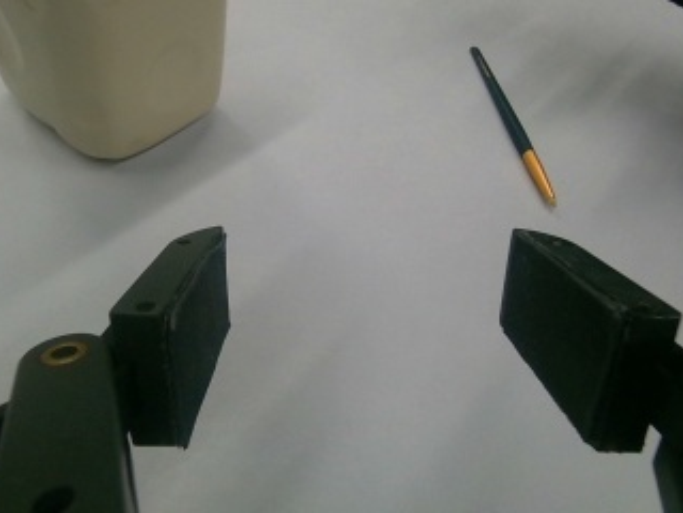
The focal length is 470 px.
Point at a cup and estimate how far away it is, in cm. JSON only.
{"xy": [107, 69], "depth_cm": 17.1}
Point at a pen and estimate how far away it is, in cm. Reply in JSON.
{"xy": [513, 122], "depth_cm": 29.3}
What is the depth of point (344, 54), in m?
0.305
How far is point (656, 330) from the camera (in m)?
0.070
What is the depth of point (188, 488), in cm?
14.9
